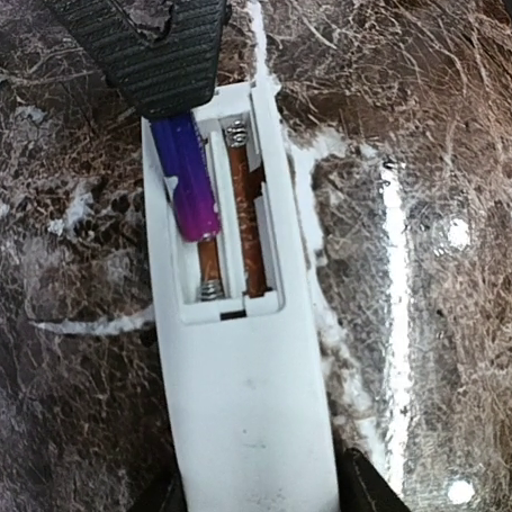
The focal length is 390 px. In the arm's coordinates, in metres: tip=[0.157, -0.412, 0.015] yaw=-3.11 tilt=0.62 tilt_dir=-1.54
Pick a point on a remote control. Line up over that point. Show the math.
Remote control: pixel (251, 420)
Spot straight below the gripper: (267, 468)
Gap right in the image ≈ -0.003 m
Gap up in the image ≈ 0.017 m
Image right, in the arm's axes = (cos(yaw), sin(yaw)) = (cos(-3.11), sin(-3.11)) = (-1.000, -0.032)
Image up, in the arm's axes = (-sin(yaw), cos(yaw)) = (0.032, -1.000)
Move = gap right × image right + gap up × image up = -0.003 × (-1.000, -0.032) + 0.017 × (0.032, -1.000) = (0.004, -0.017) m
New position = tip + move = (0.157, -0.412) + (0.004, -0.017) = (0.161, -0.429) m
Distance to move = √(0.004² + (-0.017)²) = 0.017 m
Already lined up (within 0.02 m)? 0.017 < 0.02, so yes
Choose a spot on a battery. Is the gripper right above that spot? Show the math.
Battery: pixel (186, 178)
Spot straight below the gripper: (267, 468)
Gap right in the image ≈ -0.017 m
Gap up in the image ≈ 0.069 m
Image right, in the arm's axes = (cos(yaw), sin(yaw)) = (cos(-3.11), sin(-3.11)) = (-1.000, -0.032)
Image up, in the arm's axes = (-sin(yaw), cos(yaw)) = (0.032, -1.000)
Move = gap right × image right + gap up × image up = -0.017 × (-1.000, -0.032) + 0.069 × (0.032, -1.000) = (0.019, -0.068) m
New position = tip + move = (0.157, -0.412) + (0.019, -0.068) = (0.176, -0.480) m
Distance to move = √(0.019² + (-0.068)²) = 0.071 m
Lined up (within 0.02 m)? 0.071 ≥ 0.02, so no
